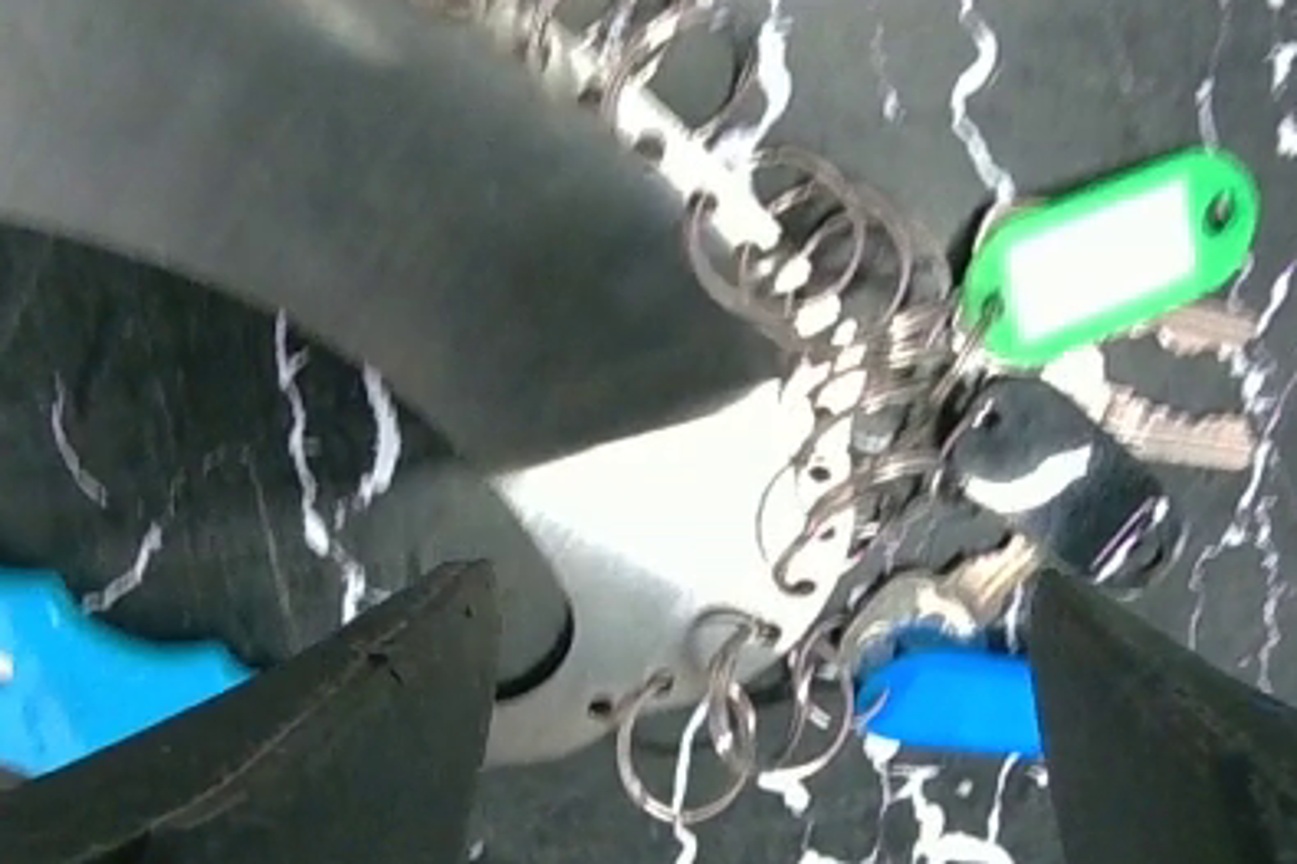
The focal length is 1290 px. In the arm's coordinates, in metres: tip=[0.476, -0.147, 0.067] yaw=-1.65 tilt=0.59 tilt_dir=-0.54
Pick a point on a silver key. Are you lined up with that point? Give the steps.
Silver key: pixel (907, 602)
Going straight down, the gripper lands at: (685, 476)
Offset right in the image ≈ 0.036 m
Offset up in the image ≈ -0.026 m
Image right, in the arm's axes = (cos(yaw), sin(yaw)) = (cos(-1.65), sin(-1.65)) = (-0.079, -0.997)
Image up, in the arm's axes = (-sin(yaw), cos(yaw)) = (0.997, -0.079)
Move = offset right × image right + offset up × image up = 0.036 × (-0.079, -0.997) + (-0.026) × (0.997, -0.079) = (-0.029, -0.034) m
Goal = tip + move = (0.476, -0.147) + (-0.029, -0.034) = (0.447, -0.181) m
Distance to move = √((-0.029)² + (-0.034)²) = 0.045 m
Lined up (within 0.02 m)? 0.045 ≥ 0.02, so no
